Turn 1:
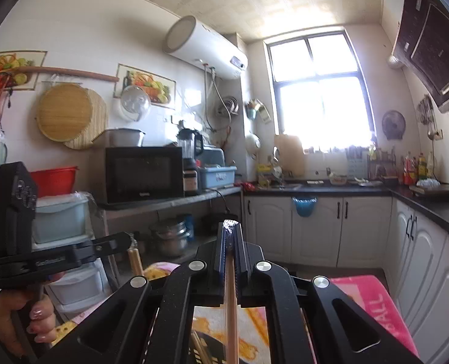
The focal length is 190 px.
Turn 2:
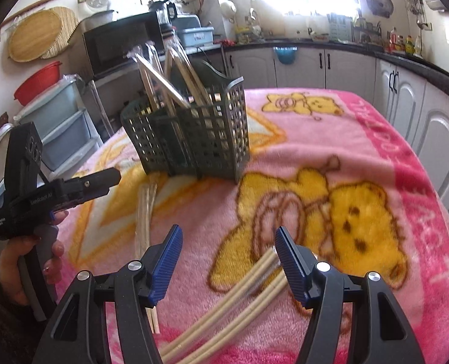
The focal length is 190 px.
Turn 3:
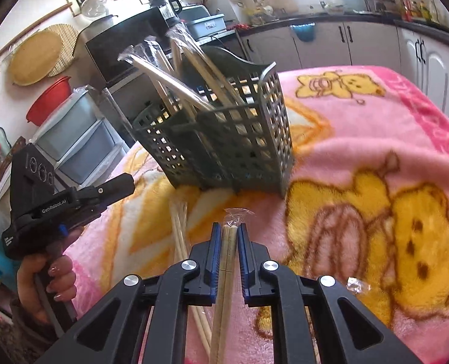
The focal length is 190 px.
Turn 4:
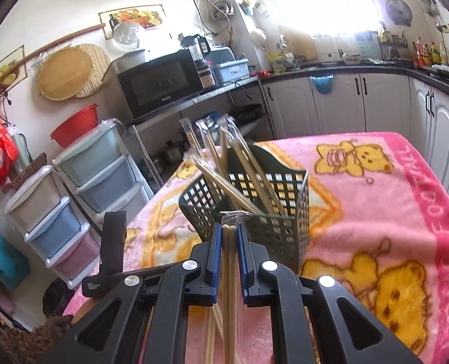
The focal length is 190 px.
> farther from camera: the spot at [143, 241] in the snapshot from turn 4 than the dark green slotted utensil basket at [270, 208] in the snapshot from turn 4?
Yes.
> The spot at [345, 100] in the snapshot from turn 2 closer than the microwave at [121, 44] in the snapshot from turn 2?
Yes.
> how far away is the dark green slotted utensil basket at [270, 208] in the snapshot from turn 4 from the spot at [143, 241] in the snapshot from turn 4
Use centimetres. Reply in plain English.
My estimate is 33 cm.
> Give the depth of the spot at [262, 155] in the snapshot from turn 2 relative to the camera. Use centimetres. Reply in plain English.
Estimated at 28 cm.
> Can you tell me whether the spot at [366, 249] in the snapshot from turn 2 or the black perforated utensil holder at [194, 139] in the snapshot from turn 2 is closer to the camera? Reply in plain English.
Closer: the spot at [366, 249] in the snapshot from turn 2
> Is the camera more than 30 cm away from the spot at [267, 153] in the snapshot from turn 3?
No.
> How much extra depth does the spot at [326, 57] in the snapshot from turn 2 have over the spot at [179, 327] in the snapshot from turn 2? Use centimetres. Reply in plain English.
Close to 87 cm.
